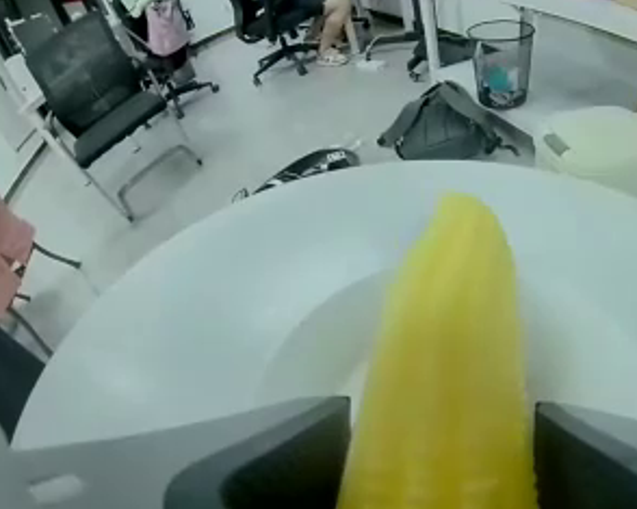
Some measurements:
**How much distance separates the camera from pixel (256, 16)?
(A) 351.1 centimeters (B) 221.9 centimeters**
B

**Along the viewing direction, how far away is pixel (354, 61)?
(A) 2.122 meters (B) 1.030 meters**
A

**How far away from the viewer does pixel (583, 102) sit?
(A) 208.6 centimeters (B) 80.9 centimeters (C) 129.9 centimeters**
B

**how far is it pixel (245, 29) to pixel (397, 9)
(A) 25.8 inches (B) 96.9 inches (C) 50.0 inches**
C

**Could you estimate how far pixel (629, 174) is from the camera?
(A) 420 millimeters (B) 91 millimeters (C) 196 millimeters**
A

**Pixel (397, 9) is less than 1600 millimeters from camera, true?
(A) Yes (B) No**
B

